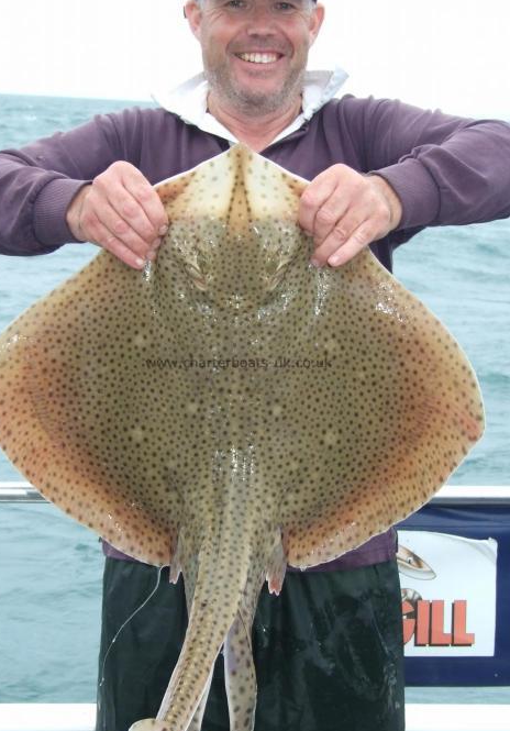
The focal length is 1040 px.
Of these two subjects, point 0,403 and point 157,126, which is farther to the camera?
point 157,126

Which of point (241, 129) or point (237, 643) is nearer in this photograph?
point (237, 643)

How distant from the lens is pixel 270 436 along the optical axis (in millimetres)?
2015

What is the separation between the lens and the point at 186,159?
105 inches

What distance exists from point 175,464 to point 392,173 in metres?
0.78

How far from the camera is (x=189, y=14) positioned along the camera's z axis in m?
2.82

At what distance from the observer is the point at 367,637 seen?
2.54 m

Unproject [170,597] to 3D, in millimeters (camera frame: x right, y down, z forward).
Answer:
(-203, 559, 2505)

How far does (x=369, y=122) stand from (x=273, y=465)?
43.8 inches

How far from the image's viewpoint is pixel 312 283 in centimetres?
201

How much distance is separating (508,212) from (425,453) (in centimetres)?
77

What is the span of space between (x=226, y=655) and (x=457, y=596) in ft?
5.58

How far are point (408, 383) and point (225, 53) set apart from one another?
1.11 metres

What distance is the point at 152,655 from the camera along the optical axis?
8.24ft

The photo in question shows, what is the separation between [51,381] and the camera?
204cm

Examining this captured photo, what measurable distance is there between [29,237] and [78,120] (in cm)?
6755

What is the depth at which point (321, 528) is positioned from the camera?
81.6 inches

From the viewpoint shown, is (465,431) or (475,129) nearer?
(465,431)

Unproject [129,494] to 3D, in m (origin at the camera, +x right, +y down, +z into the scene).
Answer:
(-0.25, 0.26, 2.09)

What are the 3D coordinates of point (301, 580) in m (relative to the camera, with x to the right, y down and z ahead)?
(0.11, 0.52, 2.51)

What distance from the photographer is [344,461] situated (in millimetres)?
2066
